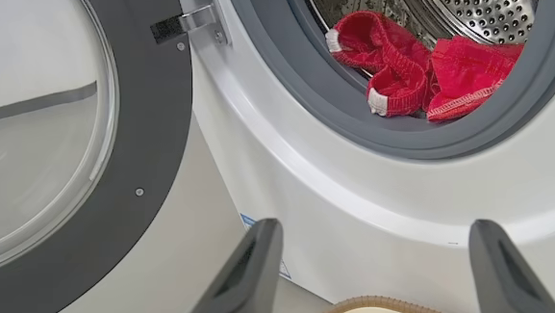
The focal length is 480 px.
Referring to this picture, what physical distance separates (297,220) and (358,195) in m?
0.11

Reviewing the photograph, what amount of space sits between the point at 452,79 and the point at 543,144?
118mm

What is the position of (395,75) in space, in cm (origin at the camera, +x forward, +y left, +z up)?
(45.1, -11.6, 8.0)

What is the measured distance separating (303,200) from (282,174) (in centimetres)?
3.8

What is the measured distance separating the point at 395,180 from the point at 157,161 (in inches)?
9.80

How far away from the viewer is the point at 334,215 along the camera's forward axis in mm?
511

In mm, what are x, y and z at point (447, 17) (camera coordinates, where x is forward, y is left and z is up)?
(620, -233, 192)

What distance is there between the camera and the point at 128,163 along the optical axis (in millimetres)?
501

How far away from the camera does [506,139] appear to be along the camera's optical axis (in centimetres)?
32.6

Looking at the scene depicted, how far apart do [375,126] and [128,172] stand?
25.1cm

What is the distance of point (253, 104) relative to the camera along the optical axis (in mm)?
539

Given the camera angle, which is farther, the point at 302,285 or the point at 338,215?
the point at 302,285

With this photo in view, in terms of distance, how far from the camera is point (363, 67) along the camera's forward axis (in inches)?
18.88

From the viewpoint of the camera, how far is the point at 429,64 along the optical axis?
427 mm

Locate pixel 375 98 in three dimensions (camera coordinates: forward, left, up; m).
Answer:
(0.438, -0.092, 0.055)

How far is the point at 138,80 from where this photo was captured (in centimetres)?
48.9

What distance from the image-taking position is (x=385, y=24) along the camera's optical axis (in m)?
0.47

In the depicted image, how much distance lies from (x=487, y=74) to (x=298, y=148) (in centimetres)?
21.9

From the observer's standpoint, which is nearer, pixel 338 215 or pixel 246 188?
pixel 338 215

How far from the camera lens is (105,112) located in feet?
1.59

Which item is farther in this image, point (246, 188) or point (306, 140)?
point (246, 188)
